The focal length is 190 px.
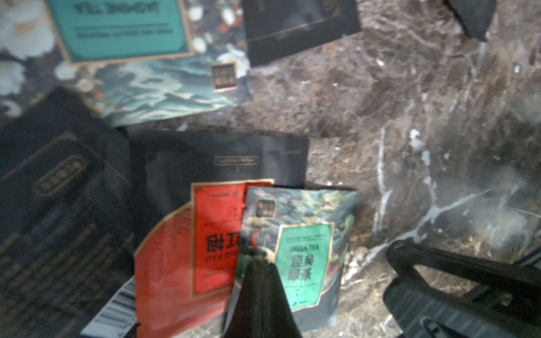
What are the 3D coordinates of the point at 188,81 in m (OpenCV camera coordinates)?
(-0.029, -0.029, 0.071)

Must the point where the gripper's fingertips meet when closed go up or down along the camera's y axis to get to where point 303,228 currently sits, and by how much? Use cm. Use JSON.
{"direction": "up", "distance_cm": 1.9}

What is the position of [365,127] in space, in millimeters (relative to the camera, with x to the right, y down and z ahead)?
(60, -21, 115)

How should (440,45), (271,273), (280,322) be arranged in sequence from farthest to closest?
(440,45) → (271,273) → (280,322)

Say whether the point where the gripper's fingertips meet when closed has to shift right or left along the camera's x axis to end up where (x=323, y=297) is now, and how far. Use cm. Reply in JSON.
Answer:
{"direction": "right", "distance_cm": 3.5}

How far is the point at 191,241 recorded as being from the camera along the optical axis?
8.2 cm

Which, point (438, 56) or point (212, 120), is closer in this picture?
point (212, 120)

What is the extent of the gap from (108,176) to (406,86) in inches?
6.51

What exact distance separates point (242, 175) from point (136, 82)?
0.171ft

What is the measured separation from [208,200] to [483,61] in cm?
23.0

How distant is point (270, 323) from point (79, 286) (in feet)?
0.224

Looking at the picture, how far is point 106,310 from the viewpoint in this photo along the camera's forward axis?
0.072 m

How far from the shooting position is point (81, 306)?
2.67 inches

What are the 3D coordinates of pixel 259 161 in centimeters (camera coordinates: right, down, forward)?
(-0.3, -0.1, 9.2)

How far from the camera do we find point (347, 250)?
12.8 centimetres

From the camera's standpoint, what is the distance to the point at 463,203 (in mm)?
180

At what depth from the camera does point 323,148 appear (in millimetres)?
105

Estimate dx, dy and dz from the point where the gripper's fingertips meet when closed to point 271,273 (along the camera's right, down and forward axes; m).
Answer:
(0.002, -0.005, -0.011)

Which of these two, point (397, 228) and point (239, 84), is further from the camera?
point (397, 228)

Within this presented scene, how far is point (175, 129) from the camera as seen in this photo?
0.076 meters

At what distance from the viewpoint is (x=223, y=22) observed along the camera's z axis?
0.071m

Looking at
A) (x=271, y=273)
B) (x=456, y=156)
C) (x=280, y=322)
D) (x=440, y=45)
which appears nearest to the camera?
(x=280, y=322)

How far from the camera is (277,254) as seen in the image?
0.095m

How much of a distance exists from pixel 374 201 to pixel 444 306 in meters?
0.063

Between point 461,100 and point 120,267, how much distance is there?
0.239 metres

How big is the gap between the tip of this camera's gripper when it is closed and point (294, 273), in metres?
0.016

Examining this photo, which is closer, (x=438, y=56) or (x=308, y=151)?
(x=308, y=151)
